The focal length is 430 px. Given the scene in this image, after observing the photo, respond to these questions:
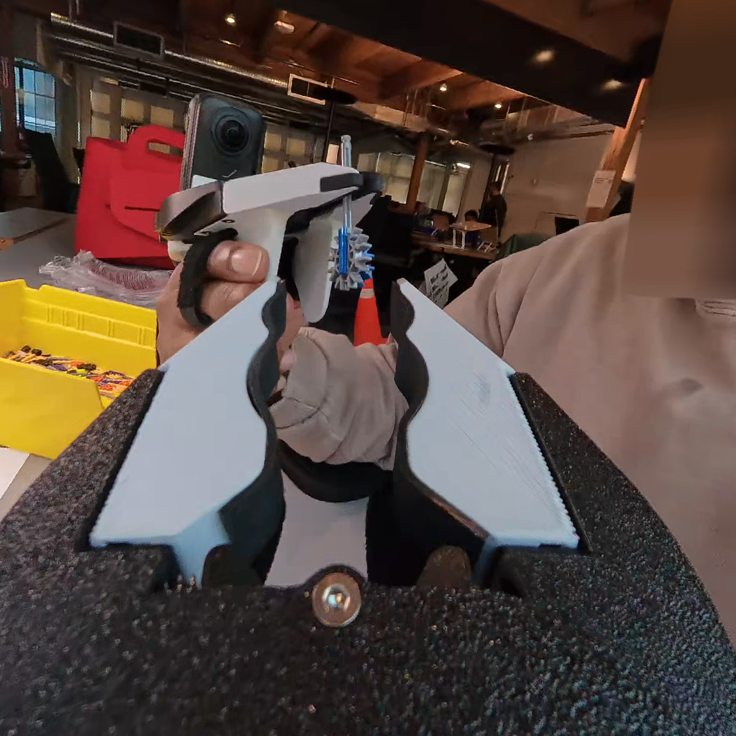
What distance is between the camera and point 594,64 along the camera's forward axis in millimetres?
4346

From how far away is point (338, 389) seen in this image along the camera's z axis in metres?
0.40

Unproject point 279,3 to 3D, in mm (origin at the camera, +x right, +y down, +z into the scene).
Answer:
(-732, -2979, 3174)

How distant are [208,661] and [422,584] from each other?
28 millimetres

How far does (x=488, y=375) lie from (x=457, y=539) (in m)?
0.04

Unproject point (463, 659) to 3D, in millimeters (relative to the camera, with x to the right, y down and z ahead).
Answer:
(10, 32, 51)

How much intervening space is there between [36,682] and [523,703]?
52mm

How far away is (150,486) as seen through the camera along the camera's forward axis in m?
0.07

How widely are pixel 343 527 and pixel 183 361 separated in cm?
35.4

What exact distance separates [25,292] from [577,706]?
0.73m

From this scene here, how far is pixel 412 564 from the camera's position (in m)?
0.39

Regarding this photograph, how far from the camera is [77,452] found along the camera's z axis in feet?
0.24

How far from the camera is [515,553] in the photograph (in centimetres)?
6.6

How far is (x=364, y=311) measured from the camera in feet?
8.80

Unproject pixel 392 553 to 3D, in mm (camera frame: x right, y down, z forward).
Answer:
(19, 160, 395)

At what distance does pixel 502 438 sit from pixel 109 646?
65 millimetres

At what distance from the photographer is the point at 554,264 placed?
39.0cm

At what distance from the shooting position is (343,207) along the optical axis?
0.15 meters
